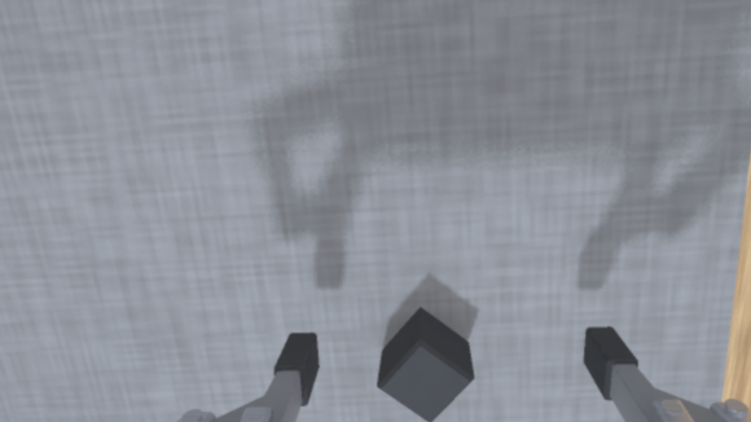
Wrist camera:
<question>What is the full left/right, up/down, forward/back move of the jaws toward point 315,403? (Unit: m)</question>
<answer>0.05 meters left, 0.04 meters down and 0.03 meters forward, relative to the hand.</answer>
<question>if the hand moves 0.04 meters straight ahead, does it still fall short of point 492,271</question>
<answer>no</answer>
<question>I need to center on point 247,352. Shift left or right?</question>
<answer>left</answer>
